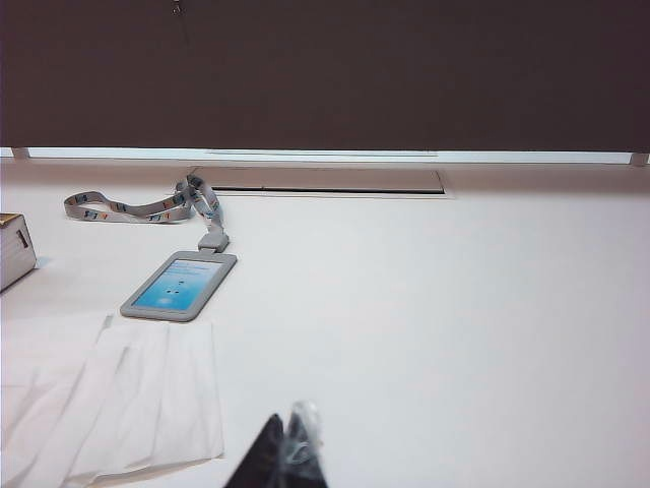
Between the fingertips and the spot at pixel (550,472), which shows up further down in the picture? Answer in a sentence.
In the picture, the spot at pixel (550,472) appears further down.
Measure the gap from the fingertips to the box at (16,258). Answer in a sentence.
The fingertips are 17.6in from the box at (16,258).
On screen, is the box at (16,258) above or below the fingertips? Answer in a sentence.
In the photo, the box at (16,258) is above the fingertips.
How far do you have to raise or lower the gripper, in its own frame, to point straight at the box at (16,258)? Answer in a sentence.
Move the gripper 6.3in down.
